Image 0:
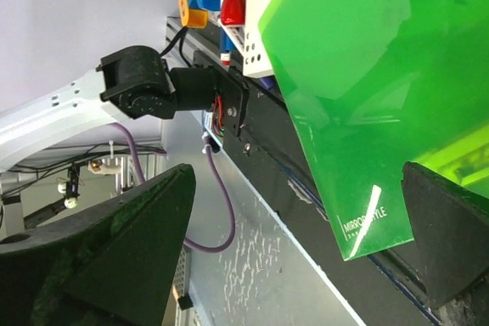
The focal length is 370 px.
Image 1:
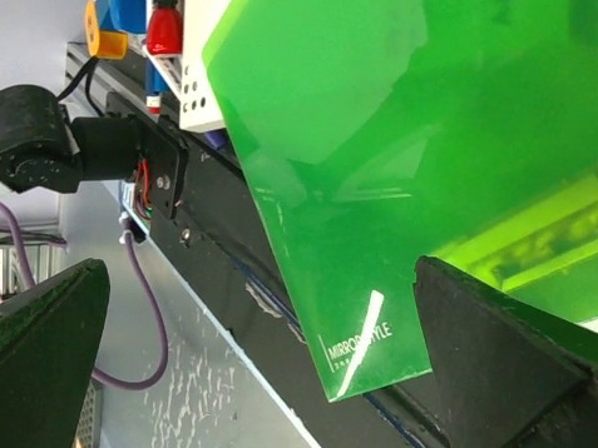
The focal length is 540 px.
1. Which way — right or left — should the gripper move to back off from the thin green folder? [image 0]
left
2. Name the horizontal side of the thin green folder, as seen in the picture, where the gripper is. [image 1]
left
